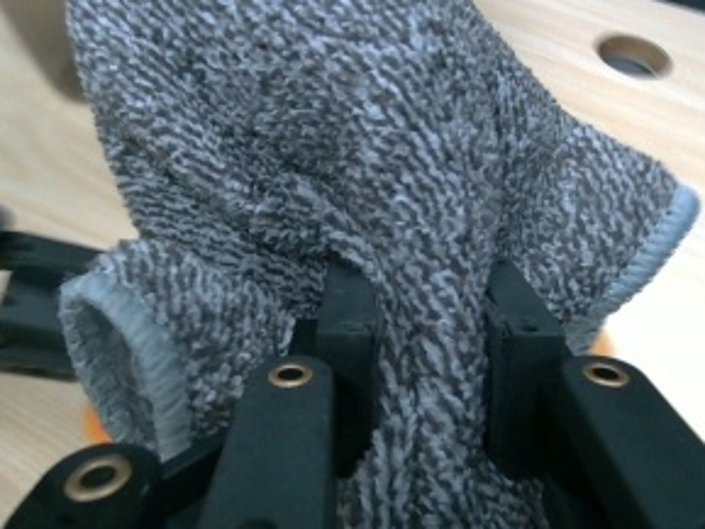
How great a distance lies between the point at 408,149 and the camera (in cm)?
8.4

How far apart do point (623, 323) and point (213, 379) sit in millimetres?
199

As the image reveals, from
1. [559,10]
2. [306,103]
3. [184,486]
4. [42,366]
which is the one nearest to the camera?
[184,486]

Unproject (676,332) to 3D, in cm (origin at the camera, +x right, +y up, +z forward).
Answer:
(14.2, -3.0, 22.6)

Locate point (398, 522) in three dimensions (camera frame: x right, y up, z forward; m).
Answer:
(0.007, -0.037, 0.076)

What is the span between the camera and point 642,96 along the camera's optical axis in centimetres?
32.1

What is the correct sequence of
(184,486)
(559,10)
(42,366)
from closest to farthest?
(184,486) → (42,366) → (559,10)

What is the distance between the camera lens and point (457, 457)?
7.7cm

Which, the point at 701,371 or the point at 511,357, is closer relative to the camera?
the point at 511,357

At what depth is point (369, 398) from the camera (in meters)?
0.076

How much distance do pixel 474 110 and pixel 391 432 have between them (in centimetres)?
5.4

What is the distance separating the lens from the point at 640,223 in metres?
0.113

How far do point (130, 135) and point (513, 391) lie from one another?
0.074 meters

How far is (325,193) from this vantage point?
0.294 feet

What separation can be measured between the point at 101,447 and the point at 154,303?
28 mm

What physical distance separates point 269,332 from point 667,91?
13.33 inches

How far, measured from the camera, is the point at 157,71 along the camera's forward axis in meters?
0.089

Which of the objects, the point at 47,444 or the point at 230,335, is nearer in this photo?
the point at 230,335

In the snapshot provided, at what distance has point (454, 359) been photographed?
0.079m

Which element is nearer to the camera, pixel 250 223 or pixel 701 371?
pixel 250 223

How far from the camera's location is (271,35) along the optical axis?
0.086 meters

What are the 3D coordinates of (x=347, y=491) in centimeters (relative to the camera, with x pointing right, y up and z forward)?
(-0.1, -3.3, 7.7)

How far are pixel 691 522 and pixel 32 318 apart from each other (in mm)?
134
